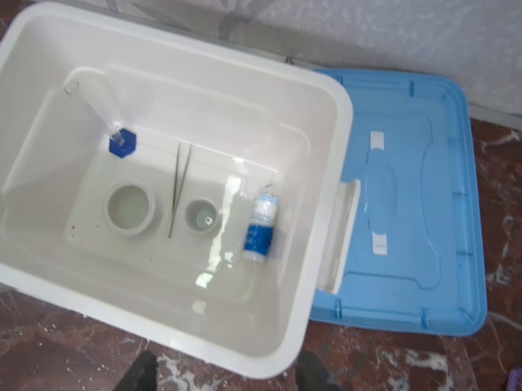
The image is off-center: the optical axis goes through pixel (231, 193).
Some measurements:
Question: Express the blue lid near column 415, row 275's location in a fingertip-centered frame whose axes match the camera (x right, y down, z forward). Units: m.
Answer: [0.251, 0.041, 0.276]

